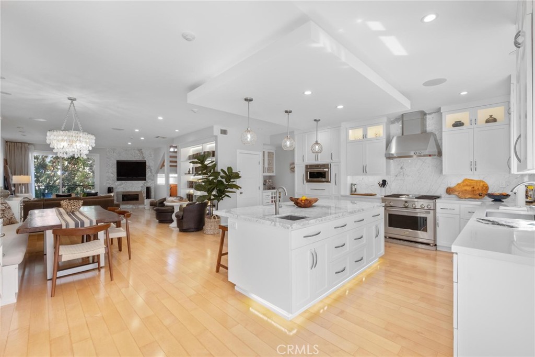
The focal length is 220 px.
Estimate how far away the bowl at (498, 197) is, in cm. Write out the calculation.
Edges: (486, 195), (510, 195)
Physical size ≈ 40.3 cm
Apparent size = 510 - 486 = 24 px
Depth = focal length * physical size / apparent size = 220 * 40.3 / 24 = 369.4 cm
